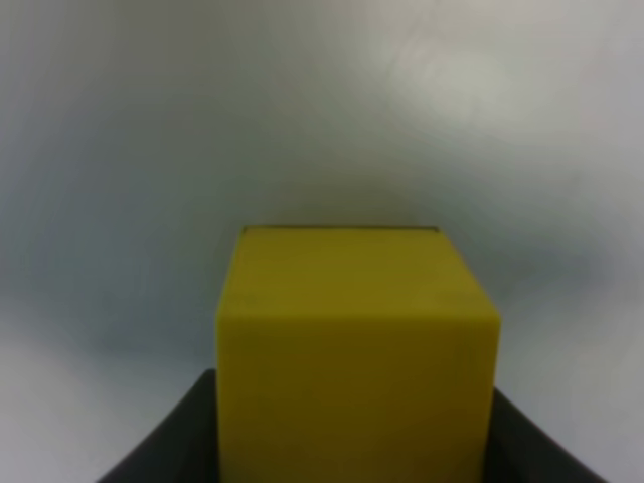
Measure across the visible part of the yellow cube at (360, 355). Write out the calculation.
Actual size ≈ 4.1 cm
Edge pixels: (217, 355), (496, 355)
Size in pixels = 496 - 217 = 279 px
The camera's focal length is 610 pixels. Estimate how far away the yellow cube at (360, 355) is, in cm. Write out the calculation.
Depth = focal length · actual size / size in pixels = 610 · 4.1 / 279 = 9.0 cm
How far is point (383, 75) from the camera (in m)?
0.124
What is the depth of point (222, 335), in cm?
8.8
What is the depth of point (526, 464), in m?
0.087
